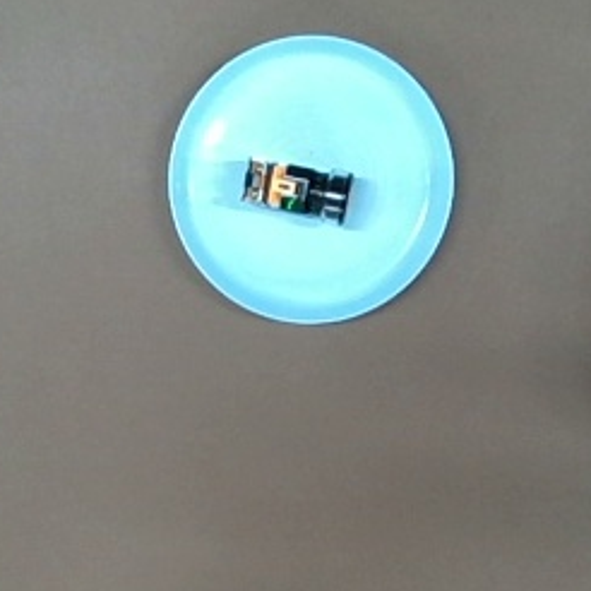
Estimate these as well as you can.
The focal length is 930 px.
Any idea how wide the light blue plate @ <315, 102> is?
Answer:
about 18.6 cm
